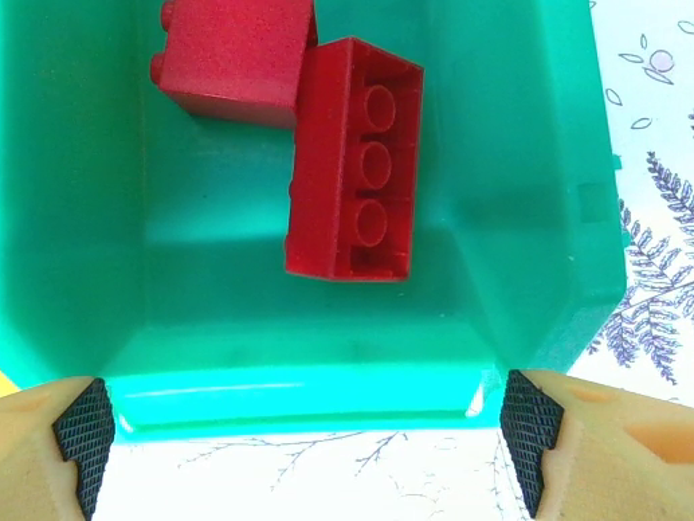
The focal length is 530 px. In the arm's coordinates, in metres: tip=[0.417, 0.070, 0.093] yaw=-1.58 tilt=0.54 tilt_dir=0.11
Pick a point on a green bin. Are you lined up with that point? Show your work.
Green bin: at (43, 145)
Spot straight below the gripper: (316, 355)
Offset right in the picture: about -0.057 m
Offset up in the picture: about 0.049 m
Picture right, in the arm's axes = (cos(yaw), sin(yaw)) = (cos(-1.58), sin(-1.58)) = (-0.009, -1.000)
Picture up, in the arm's axes = (-sin(yaw), cos(yaw)) = (1.000, -0.009)
Move = offset right * picture right + offset up * picture up = -0.057 * (-0.009, -1.000) + 0.049 * (1.000, -0.009) = (0.050, 0.057) m
New position = tip + move = (0.417, 0.070) + (0.050, 0.057) = (0.467, 0.127) m
Distance to move = sqrt(0.050^2 + 0.057^2) = 0.076 m
Lined up (within 0.02 m)? 0.076 >= 0.02, so no
